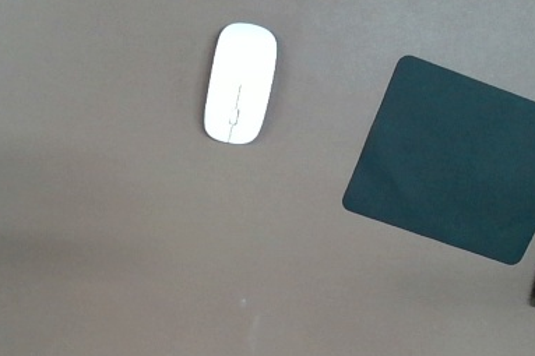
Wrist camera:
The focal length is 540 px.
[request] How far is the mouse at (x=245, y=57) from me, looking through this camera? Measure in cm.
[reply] 49.8 cm
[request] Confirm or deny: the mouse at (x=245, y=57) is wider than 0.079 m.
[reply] No
